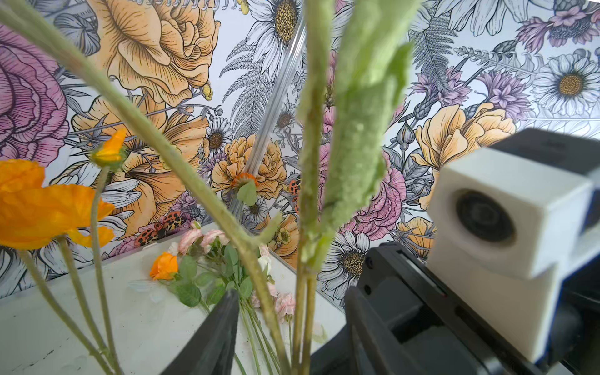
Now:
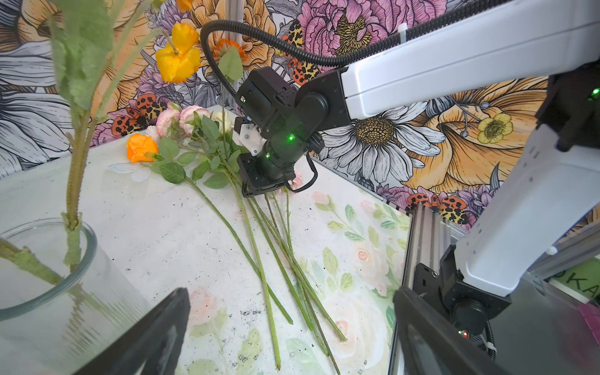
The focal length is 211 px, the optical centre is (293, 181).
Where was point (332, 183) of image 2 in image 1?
[323, 310]
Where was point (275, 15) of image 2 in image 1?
[287, 166]
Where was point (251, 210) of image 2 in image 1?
[257, 341]
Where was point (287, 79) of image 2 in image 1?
[289, 209]
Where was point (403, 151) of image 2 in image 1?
hidden
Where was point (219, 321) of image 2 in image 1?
out of view
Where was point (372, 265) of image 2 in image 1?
out of view
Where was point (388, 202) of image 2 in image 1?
hidden
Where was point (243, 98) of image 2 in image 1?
moved
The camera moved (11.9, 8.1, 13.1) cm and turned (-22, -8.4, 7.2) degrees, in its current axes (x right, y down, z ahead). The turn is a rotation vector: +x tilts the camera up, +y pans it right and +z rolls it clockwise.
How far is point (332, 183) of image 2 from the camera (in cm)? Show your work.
Match in image 1: (323, 310)
Lens distortion: small, but non-square pixels can throw off triangulation
Estimated depth ≈ 59.2 cm
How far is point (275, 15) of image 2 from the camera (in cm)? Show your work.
Match in image 1: (287, 166)
Lens distortion: small, but non-square pixels can throw off triangulation
Estimated depth ≈ 59.2 cm
